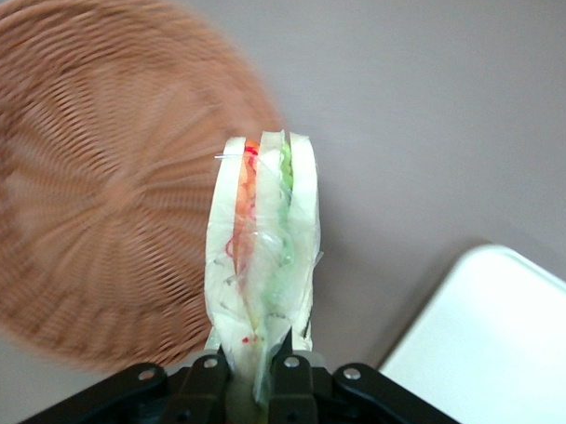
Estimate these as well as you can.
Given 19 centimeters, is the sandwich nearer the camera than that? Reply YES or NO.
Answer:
YES.
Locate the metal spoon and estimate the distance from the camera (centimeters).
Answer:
I'd need a view that shows the metal spoon, and this one doesn't.
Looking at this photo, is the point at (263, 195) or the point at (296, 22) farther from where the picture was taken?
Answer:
The point at (296, 22), I'd say.
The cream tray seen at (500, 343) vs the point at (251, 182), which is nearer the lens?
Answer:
The point at (251, 182) is closest.
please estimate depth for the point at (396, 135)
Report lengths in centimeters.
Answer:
Around 30.3 centimeters.
